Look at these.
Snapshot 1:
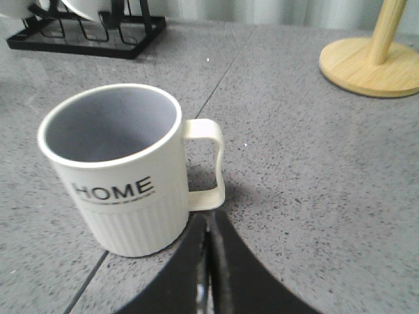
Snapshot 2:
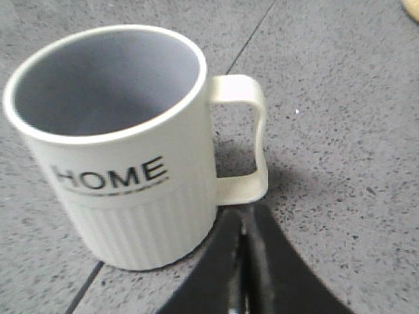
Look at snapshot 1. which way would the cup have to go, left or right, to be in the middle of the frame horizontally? Right
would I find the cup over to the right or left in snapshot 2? Left
